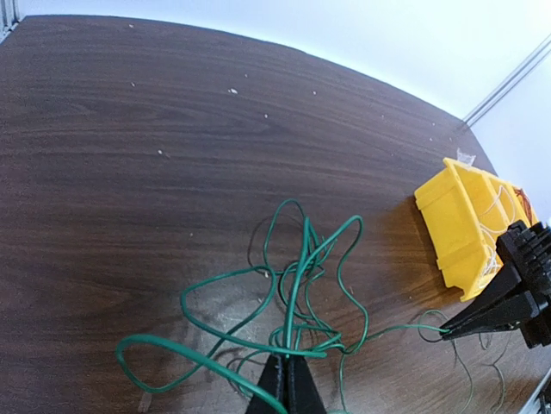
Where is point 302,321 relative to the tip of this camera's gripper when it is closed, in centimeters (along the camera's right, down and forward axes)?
(1.6, 3.6, 14.1)

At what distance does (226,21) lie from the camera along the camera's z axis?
0.433 meters

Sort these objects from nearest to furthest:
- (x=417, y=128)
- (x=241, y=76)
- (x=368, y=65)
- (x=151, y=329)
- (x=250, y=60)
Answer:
(x=151, y=329)
(x=241, y=76)
(x=250, y=60)
(x=417, y=128)
(x=368, y=65)

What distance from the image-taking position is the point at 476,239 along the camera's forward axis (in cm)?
28.6

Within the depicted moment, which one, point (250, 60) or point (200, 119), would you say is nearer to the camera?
point (200, 119)

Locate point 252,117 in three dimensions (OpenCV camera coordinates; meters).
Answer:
(-0.036, -0.117, 0.333)

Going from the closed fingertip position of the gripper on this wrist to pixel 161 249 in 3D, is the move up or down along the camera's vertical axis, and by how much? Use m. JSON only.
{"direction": "up", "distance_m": 0.026}

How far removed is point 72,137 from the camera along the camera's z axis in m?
0.223

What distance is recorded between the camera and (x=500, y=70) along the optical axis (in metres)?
0.595

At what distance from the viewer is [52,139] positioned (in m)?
0.212

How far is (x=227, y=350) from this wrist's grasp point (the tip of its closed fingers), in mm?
122

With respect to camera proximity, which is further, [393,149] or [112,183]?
[393,149]

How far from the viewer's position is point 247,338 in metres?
0.209

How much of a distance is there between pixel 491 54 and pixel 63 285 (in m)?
0.934

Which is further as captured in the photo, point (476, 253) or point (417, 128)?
point (417, 128)

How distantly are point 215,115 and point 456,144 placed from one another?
0.573 m

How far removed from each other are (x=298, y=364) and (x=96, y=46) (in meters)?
0.430

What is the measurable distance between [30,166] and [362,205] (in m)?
0.355

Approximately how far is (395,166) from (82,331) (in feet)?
1.413

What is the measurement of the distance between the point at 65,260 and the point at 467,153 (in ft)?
2.534

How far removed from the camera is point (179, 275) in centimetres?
21.1

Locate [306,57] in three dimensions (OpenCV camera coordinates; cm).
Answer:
(4.3, -29.1, 48.0)

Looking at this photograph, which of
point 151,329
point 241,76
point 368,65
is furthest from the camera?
point 368,65

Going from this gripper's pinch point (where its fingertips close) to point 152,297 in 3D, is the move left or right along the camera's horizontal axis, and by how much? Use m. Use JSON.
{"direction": "left", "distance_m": 0.097}

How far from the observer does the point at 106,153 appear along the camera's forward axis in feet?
0.760

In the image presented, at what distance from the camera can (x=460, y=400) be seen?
253 mm

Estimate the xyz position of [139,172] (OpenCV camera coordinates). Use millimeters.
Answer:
(-129, -38, 237)
